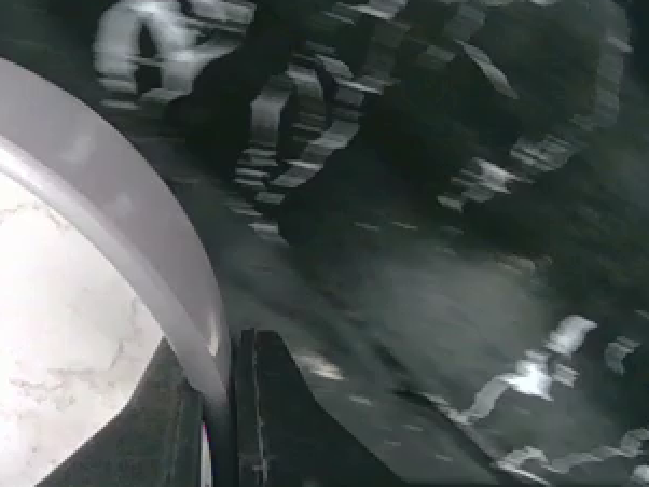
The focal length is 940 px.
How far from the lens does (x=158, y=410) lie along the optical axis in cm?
10.4

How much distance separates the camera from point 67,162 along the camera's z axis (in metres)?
0.107

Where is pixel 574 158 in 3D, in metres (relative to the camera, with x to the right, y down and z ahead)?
(0.060, -0.021, 0.233)

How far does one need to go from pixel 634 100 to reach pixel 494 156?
1.37 inches

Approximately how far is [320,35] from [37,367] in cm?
12.4

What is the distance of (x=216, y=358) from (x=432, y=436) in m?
0.162

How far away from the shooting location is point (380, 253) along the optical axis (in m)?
0.253

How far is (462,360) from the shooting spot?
25.4 centimetres

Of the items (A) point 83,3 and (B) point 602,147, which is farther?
(A) point 83,3

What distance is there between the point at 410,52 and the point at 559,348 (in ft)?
0.277

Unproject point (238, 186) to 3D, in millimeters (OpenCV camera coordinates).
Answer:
(-25, -16, 259)

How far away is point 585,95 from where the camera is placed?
0.229m

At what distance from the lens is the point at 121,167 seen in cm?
12.0

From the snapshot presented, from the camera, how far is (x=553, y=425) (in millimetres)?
252

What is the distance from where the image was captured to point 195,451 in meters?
0.094

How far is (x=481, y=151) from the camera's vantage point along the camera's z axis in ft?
0.783

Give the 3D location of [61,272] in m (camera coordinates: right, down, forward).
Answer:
(-0.042, 0.005, 0.146)

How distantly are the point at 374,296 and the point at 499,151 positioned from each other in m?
0.051

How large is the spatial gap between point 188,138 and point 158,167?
1.3cm
